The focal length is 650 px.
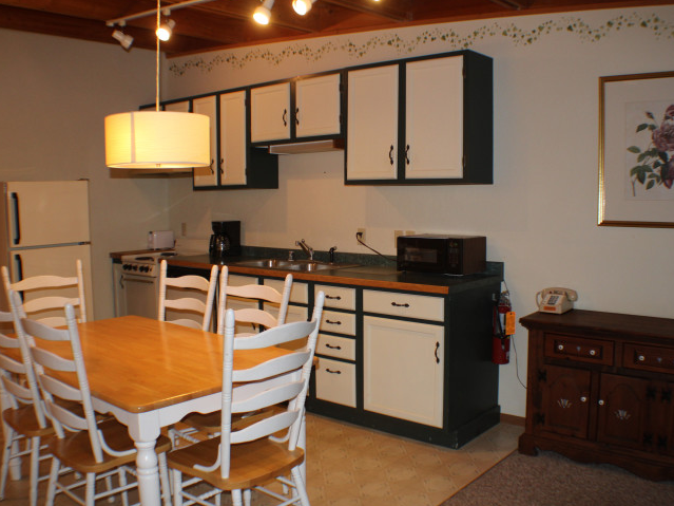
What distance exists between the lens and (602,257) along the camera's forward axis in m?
3.60

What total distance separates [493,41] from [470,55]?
0.35 metres

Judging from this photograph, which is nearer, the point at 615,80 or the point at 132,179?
the point at 615,80

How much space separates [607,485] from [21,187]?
13.4 ft

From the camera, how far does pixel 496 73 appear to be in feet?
12.7

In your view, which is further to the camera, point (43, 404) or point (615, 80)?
point (615, 80)

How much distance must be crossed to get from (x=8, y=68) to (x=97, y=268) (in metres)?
1.71

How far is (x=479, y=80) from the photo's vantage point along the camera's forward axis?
3.73 m

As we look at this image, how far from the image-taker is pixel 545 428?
3425mm

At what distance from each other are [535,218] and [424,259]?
2.26 ft

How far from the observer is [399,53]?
4272mm

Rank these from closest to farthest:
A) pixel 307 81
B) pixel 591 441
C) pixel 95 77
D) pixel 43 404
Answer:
pixel 43 404 → pixel 591 441 → pixel 307 81 → pixel 95 77

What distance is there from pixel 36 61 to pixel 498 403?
4273mm

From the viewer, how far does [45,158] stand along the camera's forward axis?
5.20 meters

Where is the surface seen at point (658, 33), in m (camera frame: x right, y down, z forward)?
(1.67, -1.14, 3.36)

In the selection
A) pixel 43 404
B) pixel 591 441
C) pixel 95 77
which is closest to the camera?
pixel 43 404

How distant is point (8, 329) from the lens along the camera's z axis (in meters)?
4.59

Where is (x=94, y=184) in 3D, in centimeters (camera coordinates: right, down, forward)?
(-205, -58, 550)

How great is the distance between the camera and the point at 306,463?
3417 millimetres

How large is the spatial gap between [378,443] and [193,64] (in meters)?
3.65

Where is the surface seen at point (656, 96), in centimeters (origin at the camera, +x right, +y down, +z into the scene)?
(168, -82, 339)

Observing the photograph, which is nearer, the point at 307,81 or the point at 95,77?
the point at 307,81

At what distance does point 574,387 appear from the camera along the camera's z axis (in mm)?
3323
